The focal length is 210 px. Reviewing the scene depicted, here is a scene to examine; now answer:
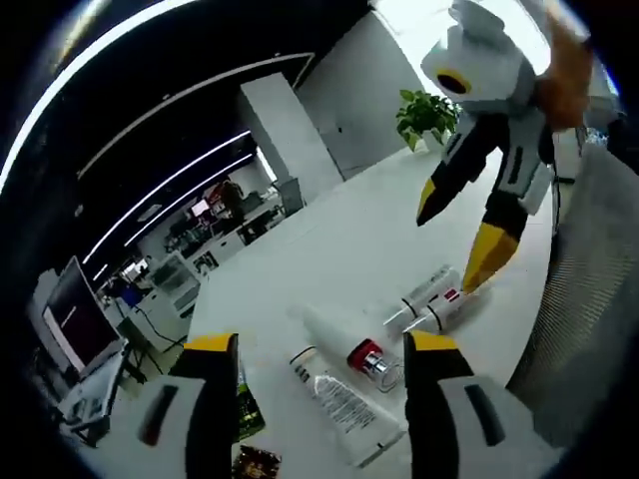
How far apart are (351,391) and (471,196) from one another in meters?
0.464

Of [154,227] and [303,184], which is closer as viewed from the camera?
[303,184]

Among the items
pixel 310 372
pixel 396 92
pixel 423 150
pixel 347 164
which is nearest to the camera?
pixel 310 372

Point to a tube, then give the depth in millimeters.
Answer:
[344, 409], 155 millimeters

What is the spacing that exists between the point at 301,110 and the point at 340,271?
119.37 inches

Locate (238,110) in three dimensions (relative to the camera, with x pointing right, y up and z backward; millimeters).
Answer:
(-1418, 2169, -2836)

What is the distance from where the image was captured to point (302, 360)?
0.227 meters

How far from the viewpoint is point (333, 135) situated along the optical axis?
11.234 feet

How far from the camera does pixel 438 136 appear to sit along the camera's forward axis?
31.66 inches

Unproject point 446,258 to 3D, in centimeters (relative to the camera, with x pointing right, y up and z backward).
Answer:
(19.4, -3.0, -28.9)

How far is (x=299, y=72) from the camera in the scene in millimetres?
2842

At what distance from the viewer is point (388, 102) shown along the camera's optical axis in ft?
7.338

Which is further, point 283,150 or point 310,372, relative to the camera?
point 283,150

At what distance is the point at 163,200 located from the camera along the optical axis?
374.9 cm

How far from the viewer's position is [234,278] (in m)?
0.723

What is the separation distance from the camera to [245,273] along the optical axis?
702mm

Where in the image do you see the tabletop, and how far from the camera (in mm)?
[329, 249], 535 mm

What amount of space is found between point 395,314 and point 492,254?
0.149 m

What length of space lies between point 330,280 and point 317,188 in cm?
267.6

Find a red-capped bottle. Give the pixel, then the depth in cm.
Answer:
[344, 339], 21.6 cm
